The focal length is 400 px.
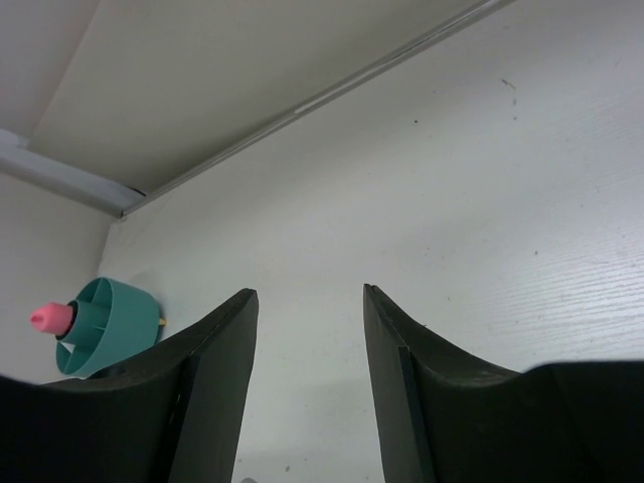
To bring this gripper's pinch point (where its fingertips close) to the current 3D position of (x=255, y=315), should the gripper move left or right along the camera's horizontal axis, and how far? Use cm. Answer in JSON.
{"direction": "left", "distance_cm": 2.0}

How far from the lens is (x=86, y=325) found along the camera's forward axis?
55.6 cm

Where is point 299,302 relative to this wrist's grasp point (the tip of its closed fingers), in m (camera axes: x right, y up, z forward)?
(-0.025, -0.052, 0.337)

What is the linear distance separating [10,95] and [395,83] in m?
0.649

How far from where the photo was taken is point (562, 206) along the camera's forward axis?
351 mm

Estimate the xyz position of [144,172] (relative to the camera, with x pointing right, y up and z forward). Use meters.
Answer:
(-0.403, 0.161, 0.887)

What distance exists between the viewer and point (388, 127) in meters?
0.514

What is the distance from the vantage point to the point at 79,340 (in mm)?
558

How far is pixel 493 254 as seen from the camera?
1.216 ft

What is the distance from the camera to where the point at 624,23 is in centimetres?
38.4

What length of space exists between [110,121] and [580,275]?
752 millimetres

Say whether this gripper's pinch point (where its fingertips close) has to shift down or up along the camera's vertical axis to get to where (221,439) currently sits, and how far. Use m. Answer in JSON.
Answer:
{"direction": "down", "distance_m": 0.029}

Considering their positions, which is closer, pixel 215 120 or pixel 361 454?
pixel 361 454

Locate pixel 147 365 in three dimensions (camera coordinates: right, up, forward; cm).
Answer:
(-3.5, -2.4, 7.8)

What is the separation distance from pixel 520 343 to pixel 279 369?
10.33 inches

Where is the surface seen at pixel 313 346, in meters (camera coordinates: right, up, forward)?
(-0.012, -0.115, 0.449)

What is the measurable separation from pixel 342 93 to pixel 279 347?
0.382 m

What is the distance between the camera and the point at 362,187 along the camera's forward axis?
0.498 meters

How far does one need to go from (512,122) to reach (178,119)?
55.1cm

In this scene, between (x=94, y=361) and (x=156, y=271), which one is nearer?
(x=94, y=361)

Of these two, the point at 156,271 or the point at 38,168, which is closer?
the point at 156,271

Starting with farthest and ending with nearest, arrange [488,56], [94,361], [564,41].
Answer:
[94,361], [488,56], [564,41]

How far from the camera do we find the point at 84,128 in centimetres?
73.1

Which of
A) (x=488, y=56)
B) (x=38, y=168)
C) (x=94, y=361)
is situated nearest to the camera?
(x=488, y=56)

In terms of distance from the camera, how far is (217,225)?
64.8cm

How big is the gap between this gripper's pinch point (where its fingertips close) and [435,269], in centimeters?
27.5

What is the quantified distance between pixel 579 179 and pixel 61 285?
2.919ft
